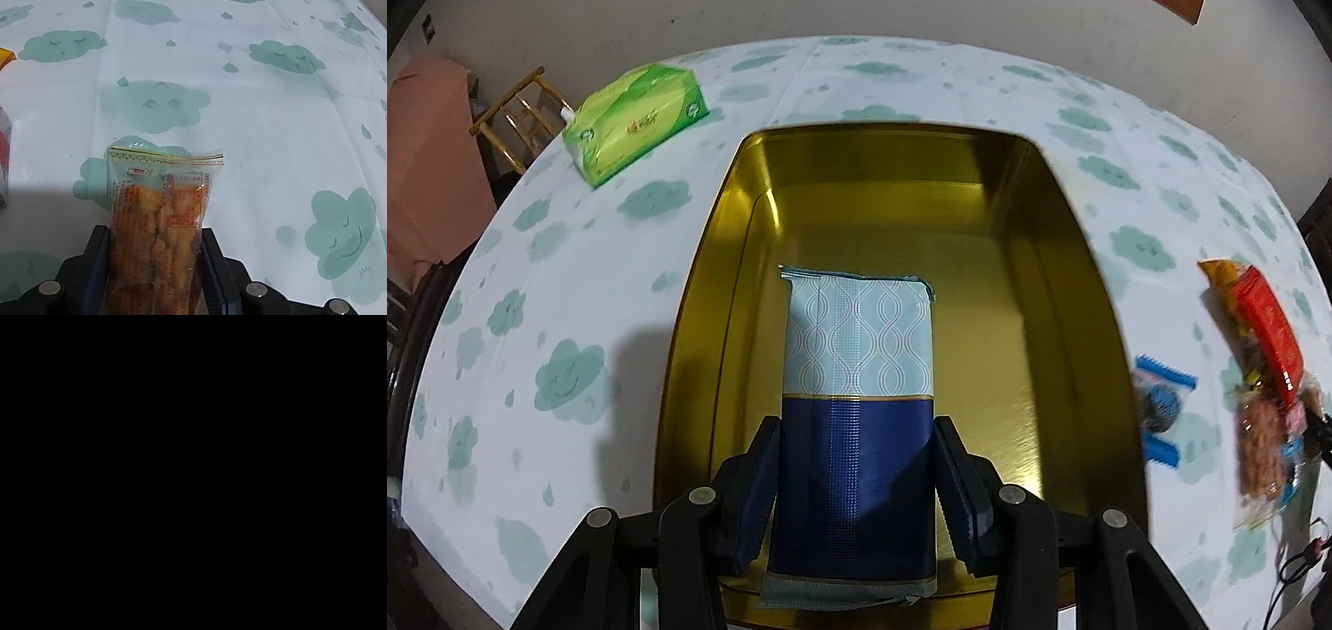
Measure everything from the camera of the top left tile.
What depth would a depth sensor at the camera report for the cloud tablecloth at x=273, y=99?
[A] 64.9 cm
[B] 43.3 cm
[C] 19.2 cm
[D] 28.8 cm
[C]
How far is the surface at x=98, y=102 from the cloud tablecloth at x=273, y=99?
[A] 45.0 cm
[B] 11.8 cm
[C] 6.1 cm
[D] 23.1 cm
[B]
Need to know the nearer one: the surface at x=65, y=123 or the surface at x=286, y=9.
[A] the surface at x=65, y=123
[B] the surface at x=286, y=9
[A]
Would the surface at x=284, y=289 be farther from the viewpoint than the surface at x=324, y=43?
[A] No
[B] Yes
[A]
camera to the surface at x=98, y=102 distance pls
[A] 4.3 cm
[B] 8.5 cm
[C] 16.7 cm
[C]
